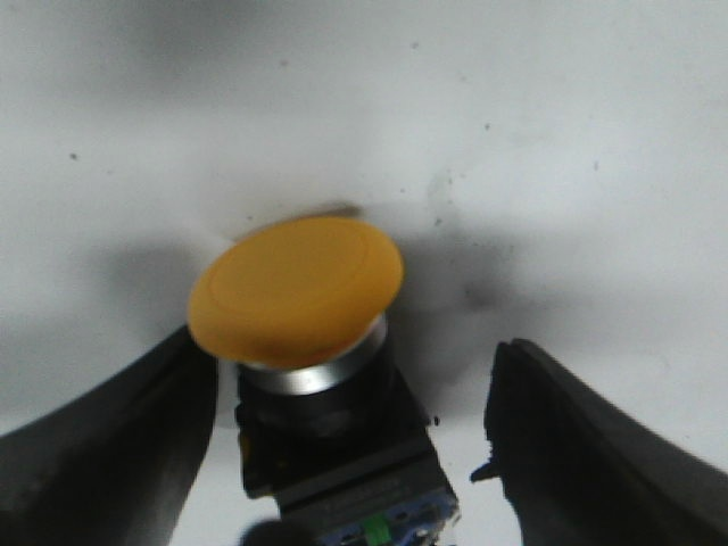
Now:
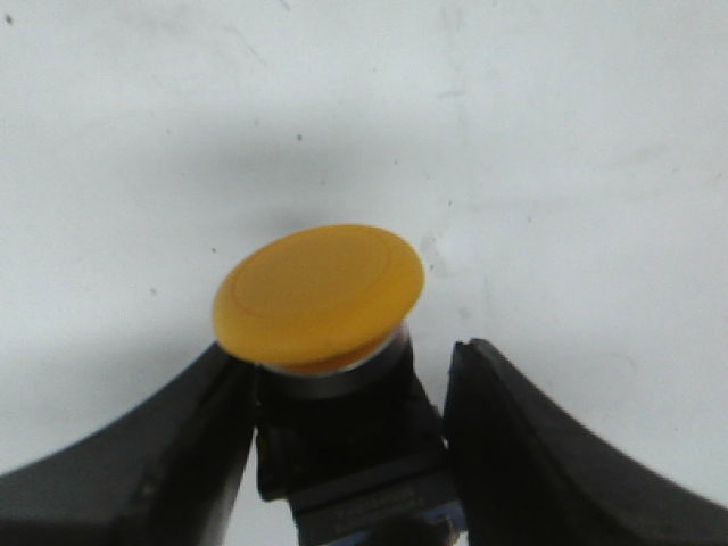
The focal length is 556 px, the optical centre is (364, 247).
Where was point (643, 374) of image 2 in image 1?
[674, 357]
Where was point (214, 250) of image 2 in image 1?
[66, 123]
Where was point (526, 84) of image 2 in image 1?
out of view
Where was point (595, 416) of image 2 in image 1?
hidden
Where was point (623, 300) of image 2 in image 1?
[684, 265]
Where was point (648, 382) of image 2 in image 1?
[677, 366]
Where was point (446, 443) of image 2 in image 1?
on the gripper
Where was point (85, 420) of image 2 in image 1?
out of view
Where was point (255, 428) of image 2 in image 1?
on the gripper
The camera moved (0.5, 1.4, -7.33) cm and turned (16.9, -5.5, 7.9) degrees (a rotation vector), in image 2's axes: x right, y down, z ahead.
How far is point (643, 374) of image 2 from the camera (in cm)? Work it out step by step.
Match in image 1: (674, 357)
Lens distortion: small
Without the rotation = (674, 357) rotated by (-16.9, 5.5, -7.9) degrees = (813, 499)
Parallax in x = 813 - 643 = 170 px
Pixels from centre = 813 - 364 = 449 px
Depth = (focal length * move right - pixels from centre * move ahead) / parallax = (556 * 0.5 - 449 * (-7.33)) / 170 = (278 - (-3291.17)) / 170 = 3569.17 / 170 = 21.0 cm
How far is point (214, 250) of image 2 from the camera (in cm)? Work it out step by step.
Match in image 1: (66, 123)
Lens distortion: small
Without the rotation = (66, 123) rotated by (-16.9, 5.5, -7.9) degrees = (132, 327)
Parallax in x = 132 - 214 = -82 px
Pixels from centre = 132 - 364 = -232 px
Depth = (focal length * move right - pixels from centre * move ahead) / parallax = (556 * 0.5 - (-232) * (-7.33)) / (-82) = (278 - 1700.56) / (-82) = -1422.56 / (-82) = 17.3 cm
